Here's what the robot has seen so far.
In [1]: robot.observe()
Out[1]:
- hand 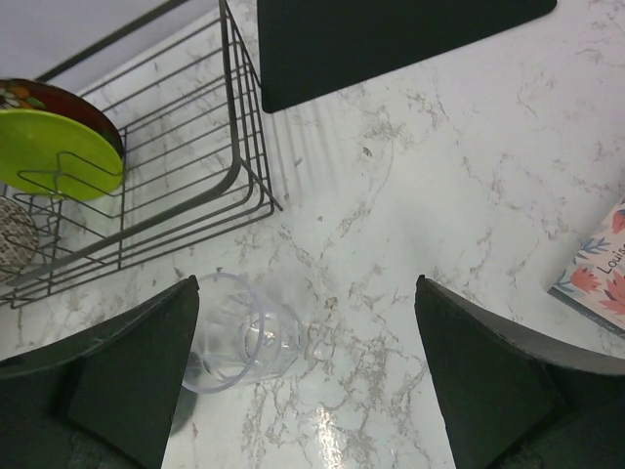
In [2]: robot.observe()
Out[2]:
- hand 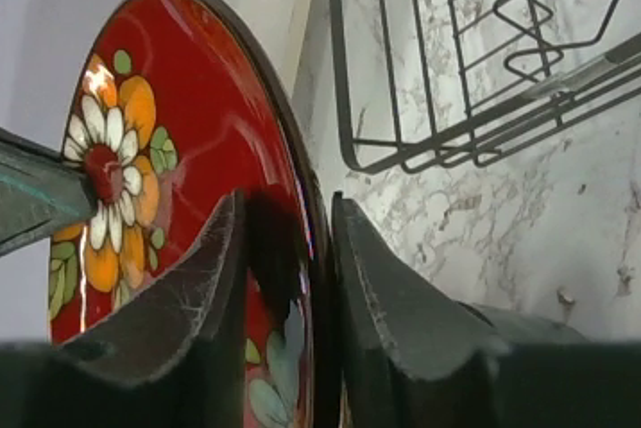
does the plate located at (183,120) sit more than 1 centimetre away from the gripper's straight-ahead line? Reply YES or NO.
YES.
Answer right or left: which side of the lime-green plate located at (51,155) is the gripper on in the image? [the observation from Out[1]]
Right.
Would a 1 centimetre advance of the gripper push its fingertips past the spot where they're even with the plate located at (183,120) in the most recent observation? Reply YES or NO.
NO.
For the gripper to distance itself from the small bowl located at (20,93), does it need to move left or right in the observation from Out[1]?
Right.
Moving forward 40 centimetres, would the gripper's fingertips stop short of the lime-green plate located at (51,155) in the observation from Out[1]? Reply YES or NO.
NO.
